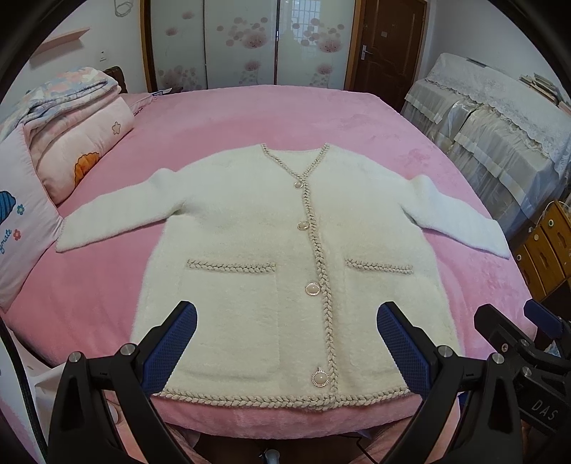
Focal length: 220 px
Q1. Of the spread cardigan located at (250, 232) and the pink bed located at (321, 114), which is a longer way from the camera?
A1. The pink bed, it's more distant.

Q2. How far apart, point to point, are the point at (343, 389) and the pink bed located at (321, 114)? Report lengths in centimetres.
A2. The distance is about 96.1 cm.

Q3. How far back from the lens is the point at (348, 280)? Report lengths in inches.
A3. Its depth is about 12.8 in.

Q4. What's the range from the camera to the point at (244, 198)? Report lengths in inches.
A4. 17.1 in.

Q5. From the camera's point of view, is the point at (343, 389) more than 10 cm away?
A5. yes

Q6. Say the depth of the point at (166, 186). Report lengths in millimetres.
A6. I'd estimate 449 mm.

